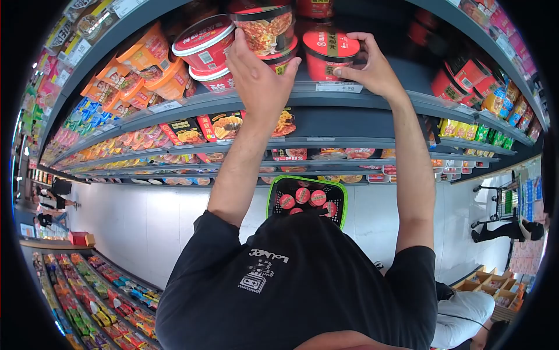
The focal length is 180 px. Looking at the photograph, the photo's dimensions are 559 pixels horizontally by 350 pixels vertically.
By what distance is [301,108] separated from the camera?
590 millimetres

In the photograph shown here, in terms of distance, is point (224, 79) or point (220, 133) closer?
point (224, 79)

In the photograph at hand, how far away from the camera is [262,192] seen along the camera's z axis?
1.540 metres

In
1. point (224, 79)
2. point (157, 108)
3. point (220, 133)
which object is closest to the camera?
point (224, 79)

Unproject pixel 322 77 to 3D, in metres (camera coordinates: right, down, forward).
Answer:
(0.079, -0.194, 0.322)

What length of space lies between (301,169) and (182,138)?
77.6 cm

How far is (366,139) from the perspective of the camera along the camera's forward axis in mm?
683

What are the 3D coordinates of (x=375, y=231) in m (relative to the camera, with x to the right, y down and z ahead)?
(0.928, 0.596, 1.566)

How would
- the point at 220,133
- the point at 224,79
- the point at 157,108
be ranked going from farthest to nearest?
1. the point at 220,133
2. the point at 157,108
3. the point at 224,79

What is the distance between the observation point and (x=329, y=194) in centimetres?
128.3

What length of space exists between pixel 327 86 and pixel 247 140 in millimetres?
196

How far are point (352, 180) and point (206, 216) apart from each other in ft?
4.340

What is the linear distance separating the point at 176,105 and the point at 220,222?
1.021ft

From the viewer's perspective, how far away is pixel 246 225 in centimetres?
161.5

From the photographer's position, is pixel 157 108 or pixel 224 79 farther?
pixel 157 108

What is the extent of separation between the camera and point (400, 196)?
320 millimetres

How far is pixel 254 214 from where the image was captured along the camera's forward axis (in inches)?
62.54

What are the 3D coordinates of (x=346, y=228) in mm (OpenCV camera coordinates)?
(564, 507, 1479)

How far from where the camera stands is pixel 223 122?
59.5 cm

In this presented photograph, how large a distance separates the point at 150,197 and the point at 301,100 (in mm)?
2188

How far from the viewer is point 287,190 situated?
4.750 feet

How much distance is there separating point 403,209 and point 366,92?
10.38 inches
